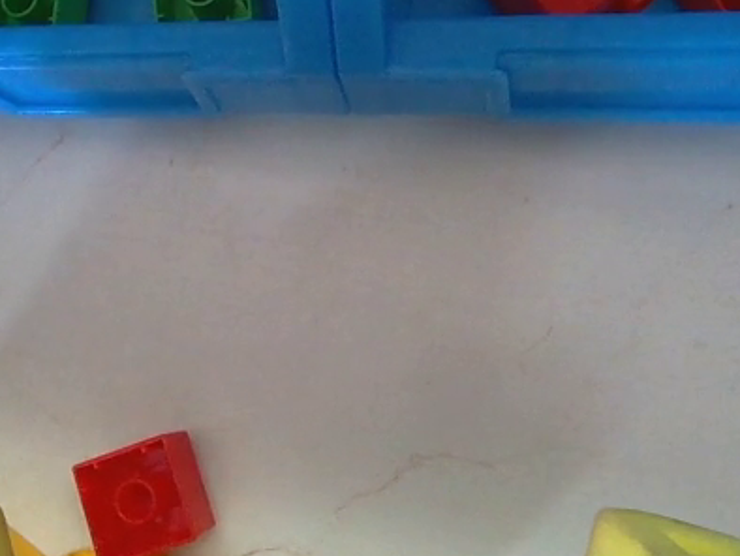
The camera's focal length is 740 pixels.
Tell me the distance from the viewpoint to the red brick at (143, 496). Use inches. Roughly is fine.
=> Around 8in.
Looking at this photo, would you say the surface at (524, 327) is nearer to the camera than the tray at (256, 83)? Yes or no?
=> no
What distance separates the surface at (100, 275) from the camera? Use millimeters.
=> The depth is 244mm.
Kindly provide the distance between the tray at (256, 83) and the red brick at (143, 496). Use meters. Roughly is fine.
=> They're about 0.12m apart.
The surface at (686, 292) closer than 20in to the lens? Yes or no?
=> yes
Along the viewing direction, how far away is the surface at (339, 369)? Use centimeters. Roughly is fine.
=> It's roughly 23cm from the lens.
